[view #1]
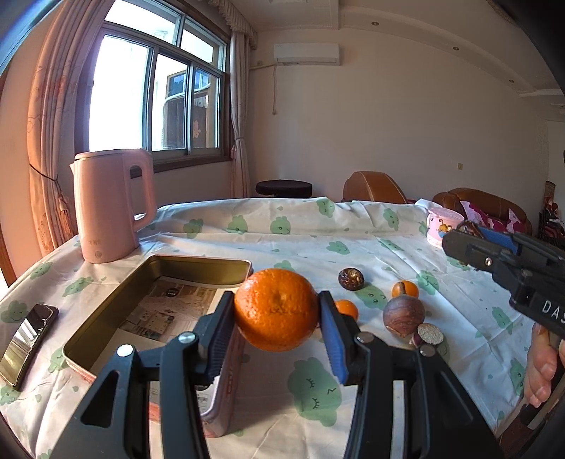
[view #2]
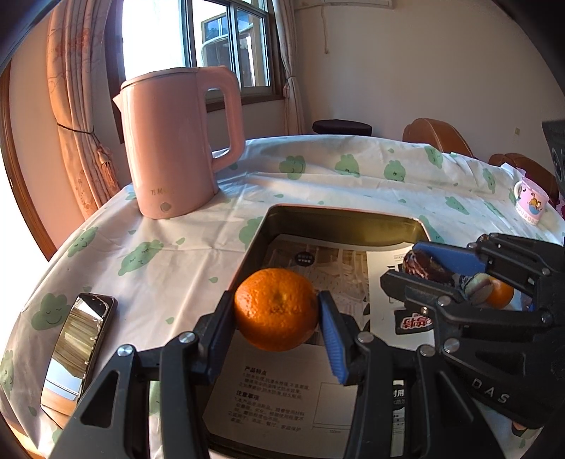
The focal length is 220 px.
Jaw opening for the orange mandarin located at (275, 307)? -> ~4.1 cm
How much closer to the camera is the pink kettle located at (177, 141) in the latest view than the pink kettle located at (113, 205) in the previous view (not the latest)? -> 7.4 cm
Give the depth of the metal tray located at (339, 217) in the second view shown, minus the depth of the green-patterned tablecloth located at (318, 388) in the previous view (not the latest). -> 4.9 cm
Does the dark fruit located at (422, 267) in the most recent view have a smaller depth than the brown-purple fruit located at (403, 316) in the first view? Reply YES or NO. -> YES
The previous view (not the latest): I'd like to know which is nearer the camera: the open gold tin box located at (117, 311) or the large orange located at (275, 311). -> the large orange
